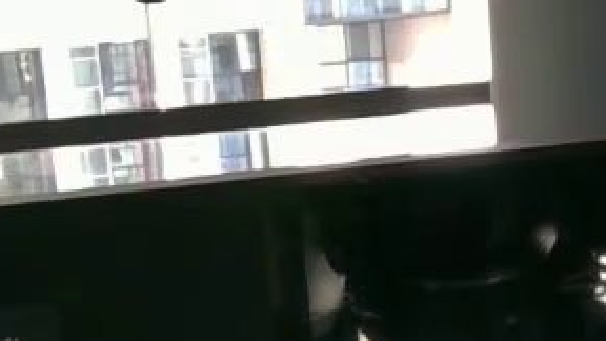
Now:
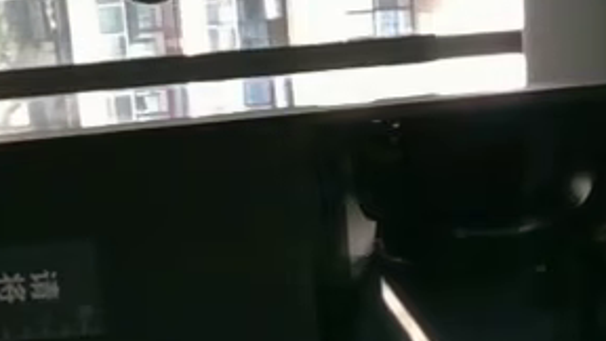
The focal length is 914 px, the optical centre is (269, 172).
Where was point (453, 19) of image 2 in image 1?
[425, 71]
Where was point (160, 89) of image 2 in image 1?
[136, 142]
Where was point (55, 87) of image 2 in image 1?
[29, 142]
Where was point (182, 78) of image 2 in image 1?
[157, 132]
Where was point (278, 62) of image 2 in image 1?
[254, 115]
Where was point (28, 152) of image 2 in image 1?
out of view
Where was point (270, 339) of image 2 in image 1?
out of view
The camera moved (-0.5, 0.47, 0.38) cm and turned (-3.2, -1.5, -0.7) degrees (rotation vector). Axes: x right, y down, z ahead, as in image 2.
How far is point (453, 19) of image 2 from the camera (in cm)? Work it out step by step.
Match in image 1: (425, 71)
Lens distortion: small
With the camera's turn undone = (425, 71) rotated by (3.2, 1.5, 0.7) degrees = (453, 20)
Parallax in y = 20 − 19 = 1 px, too small to triangulate
Depth by eye ≈ 281.6 cm
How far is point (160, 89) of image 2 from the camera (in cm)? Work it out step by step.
Match in image 1: (136, 142)
Lens distortion: small
With the camera's turn undone = (136, 142) rotated by (3.2, 1.5, 0.7) degrees = (161, 89)
Parallax in x = 161 − 160 = 1 px, too small to triangulate
Depth by eye ≈ 282.3 cm
